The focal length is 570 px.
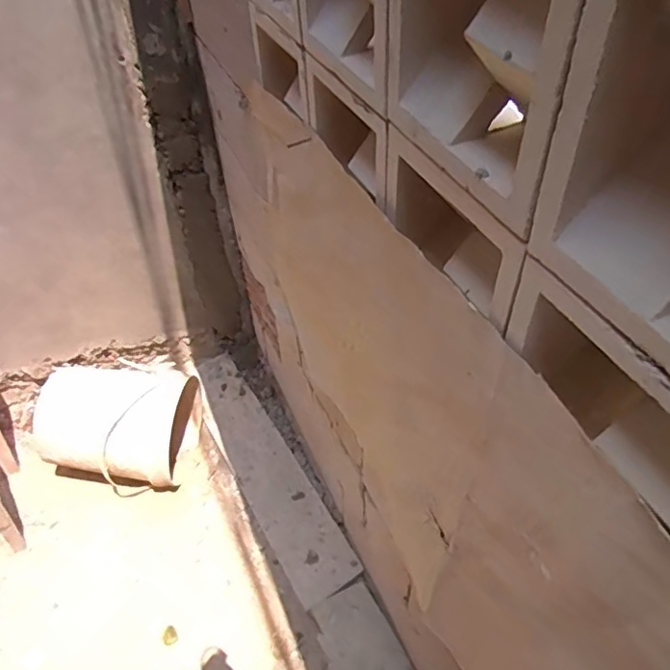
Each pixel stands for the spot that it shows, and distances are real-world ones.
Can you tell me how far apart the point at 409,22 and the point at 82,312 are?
4.678 ft

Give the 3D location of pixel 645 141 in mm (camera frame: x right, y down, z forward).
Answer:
(175, -109, 319)

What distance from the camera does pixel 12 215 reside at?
4.256ft

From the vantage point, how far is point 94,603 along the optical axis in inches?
53.65

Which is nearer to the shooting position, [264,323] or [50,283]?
[50,283]

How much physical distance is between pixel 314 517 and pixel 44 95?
3.772 feet

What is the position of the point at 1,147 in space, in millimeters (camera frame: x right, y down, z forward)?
(-706, -396, 1197)

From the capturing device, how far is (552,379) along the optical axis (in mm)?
456

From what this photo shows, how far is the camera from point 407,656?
125.8cm

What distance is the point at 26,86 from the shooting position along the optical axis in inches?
44.77

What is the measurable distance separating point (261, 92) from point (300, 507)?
1.059 metres

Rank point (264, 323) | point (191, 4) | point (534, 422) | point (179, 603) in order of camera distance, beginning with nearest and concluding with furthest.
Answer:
point (534, 422) → point (191, 4) → point (179, 603) → point (264, 323)

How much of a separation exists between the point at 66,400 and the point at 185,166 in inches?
27.27

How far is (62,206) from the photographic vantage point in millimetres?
1323

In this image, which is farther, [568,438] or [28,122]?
[28,122]

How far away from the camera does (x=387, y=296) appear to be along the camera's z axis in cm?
65.3

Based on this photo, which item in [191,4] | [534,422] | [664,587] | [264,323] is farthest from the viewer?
[264,323]

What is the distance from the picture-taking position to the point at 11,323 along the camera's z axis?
1.494 metres

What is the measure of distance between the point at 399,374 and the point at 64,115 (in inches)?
37.91

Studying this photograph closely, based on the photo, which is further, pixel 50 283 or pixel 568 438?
pixel 50 283

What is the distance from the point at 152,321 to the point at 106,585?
0.756m

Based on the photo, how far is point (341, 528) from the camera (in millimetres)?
1444

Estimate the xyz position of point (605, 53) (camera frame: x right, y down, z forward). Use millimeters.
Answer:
(131, -136, 274)
